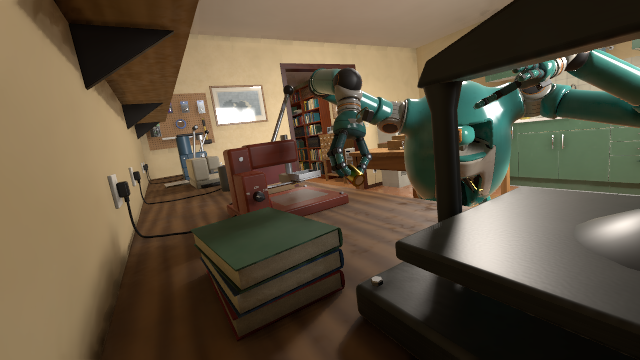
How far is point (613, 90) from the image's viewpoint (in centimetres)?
68.4

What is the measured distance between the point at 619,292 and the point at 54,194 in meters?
0.51

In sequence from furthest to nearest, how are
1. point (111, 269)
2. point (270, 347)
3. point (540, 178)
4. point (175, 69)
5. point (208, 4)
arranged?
point (540, 178) > point (208, 4) > point (175, 69) > point (111, 269) > point (270, 347)

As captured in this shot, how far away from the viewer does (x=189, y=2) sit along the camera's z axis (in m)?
0.60

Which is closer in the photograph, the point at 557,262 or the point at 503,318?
the point at 557,262

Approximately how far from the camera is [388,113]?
1035 mm

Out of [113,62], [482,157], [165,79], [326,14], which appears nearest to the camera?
[113,62]

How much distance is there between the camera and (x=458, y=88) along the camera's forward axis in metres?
0.31

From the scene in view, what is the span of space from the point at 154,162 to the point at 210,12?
1761mm

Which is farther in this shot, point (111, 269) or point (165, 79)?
point (165, 79)

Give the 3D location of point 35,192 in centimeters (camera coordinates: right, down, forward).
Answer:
(-28.6, 1.3, 27.2)

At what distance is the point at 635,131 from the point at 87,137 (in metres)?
4.24

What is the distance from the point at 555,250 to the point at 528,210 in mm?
101

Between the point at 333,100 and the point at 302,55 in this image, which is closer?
the point at 333,100

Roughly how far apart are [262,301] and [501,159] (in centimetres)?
100.5

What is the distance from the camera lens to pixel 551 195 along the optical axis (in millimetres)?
335

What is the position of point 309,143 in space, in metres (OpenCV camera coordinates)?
(-0.268, -0.931, 6.909)

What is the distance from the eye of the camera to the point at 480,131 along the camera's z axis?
985 millimetres

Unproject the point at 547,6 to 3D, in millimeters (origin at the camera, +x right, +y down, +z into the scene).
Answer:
(180, -137, 214)

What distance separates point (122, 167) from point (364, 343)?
3.486 ft

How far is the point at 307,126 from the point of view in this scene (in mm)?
6894

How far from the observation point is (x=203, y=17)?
289.4 centimetres

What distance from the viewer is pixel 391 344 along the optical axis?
267mm
